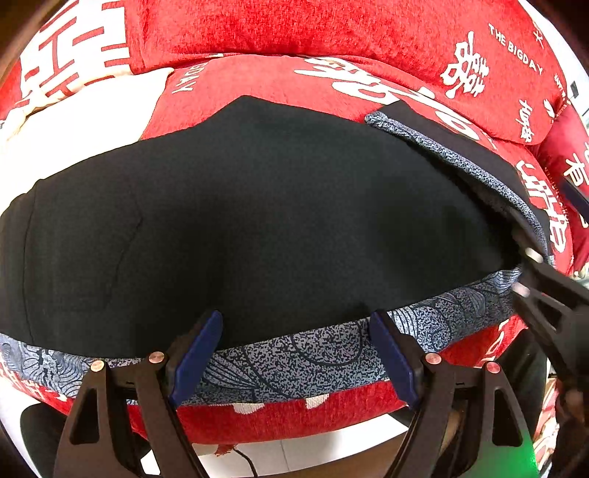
Operator: how far away is pixel (345,303) from the camera in this shot
Roughly is fine.
Robot: 12 cm
Operator: the depth at pixel (317,366)? Roughly is fine.
Robot: 11 cm
Operator: What's the distance from my viewpoint to pixel (138,96)? Roughly is fine.
Robot: 21 cm
Operator: What depth would a depth sensor at the camera report for pixel (200,113)? Roughly is fine.
Robot: 19 cm
Operator: For my depth test, please say which of pixel (254,282) and pixel (453,208) is the farther object.
Robot: Pixel (453,208)
Operator: Can you measure pixel (345,303) to pixel (254,282)? Roughly is fine.
Robot: 5 cm
Operator: Please tell me the depth of pixel (412,265) as seen from the camera. Roughly is fine.
Robot: 13 cm
